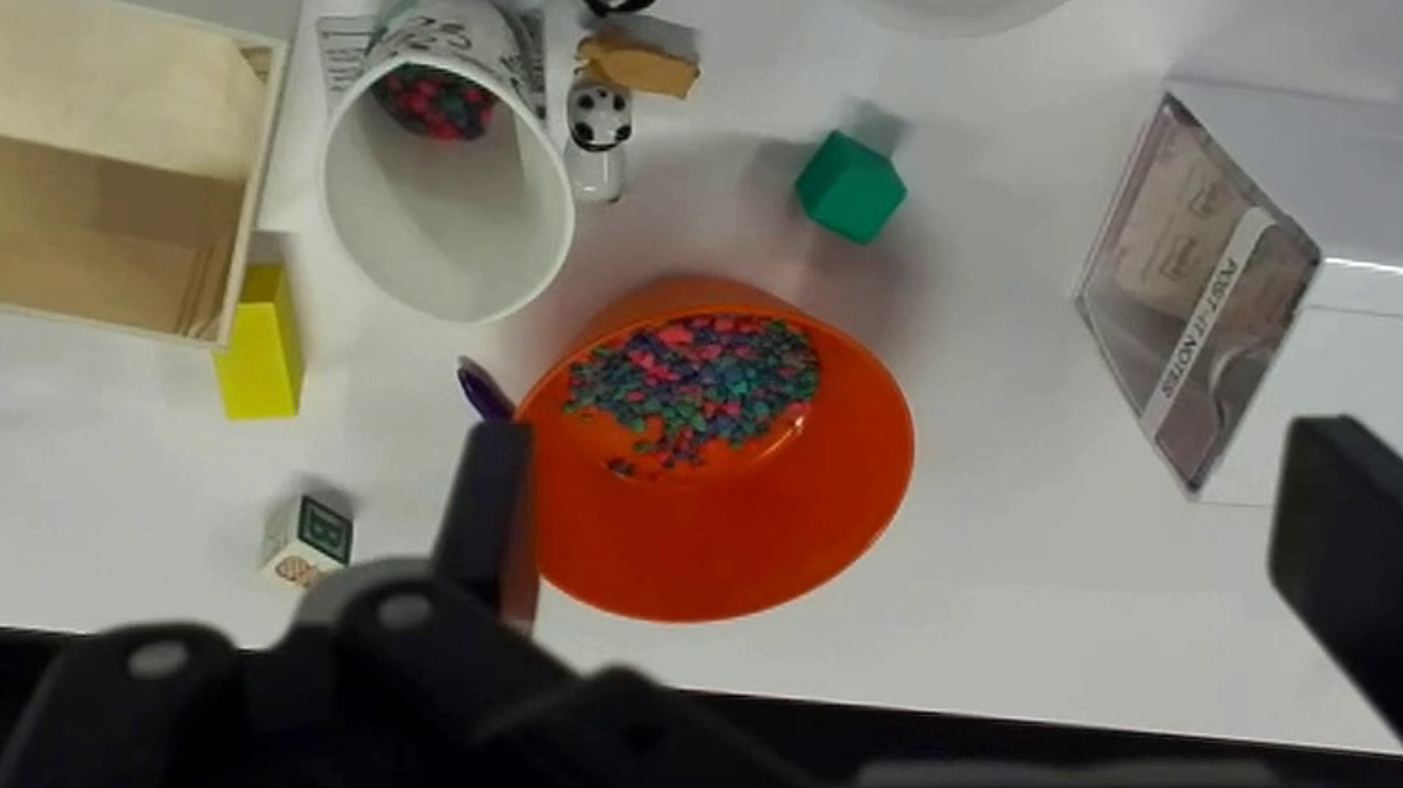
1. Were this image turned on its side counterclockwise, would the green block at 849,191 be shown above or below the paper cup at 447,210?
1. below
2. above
2
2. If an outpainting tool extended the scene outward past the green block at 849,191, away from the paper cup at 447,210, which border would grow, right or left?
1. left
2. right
2
